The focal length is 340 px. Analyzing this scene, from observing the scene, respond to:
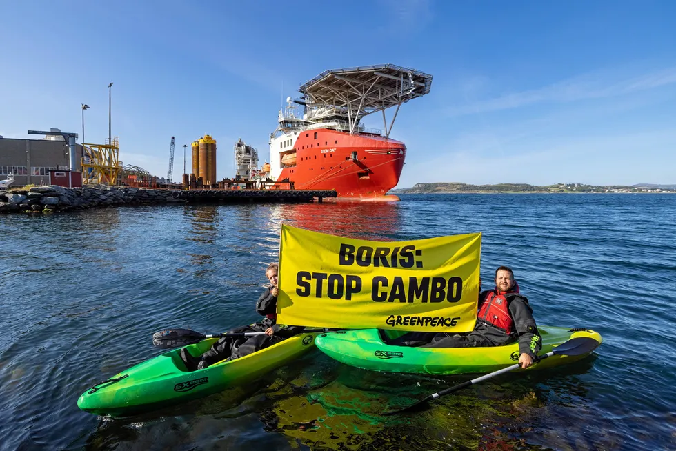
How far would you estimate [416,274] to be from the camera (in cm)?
609

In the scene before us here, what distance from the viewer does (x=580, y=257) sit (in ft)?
55.3

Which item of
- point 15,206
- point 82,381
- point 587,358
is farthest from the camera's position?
point 15,206

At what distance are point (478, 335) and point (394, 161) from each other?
38.2 metres

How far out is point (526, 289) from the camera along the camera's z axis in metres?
11.7

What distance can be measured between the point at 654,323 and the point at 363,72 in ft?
122

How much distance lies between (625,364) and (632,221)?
36823mm

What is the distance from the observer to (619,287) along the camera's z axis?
39.5 feet

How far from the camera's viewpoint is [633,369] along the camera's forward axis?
6.71m

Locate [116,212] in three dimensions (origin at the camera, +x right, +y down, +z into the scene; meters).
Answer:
(-21.39, -1.30, 33.22)

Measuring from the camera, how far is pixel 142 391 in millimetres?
5000

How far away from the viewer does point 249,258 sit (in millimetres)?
15258

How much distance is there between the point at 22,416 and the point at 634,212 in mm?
64115

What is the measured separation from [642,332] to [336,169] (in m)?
39.7

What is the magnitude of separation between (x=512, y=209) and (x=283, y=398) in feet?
175

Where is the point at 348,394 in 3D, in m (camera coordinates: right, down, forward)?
(0.18, 2.85, 5.82)

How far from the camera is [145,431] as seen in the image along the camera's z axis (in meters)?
4.83

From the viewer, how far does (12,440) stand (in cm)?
461

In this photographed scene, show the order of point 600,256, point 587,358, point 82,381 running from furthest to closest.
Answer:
point 600,256, point 587,358, point 82,381

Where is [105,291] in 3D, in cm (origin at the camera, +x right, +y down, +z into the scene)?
(-715, 203, 1060)

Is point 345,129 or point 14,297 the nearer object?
point 14,297

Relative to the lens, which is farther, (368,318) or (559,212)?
(559,212)
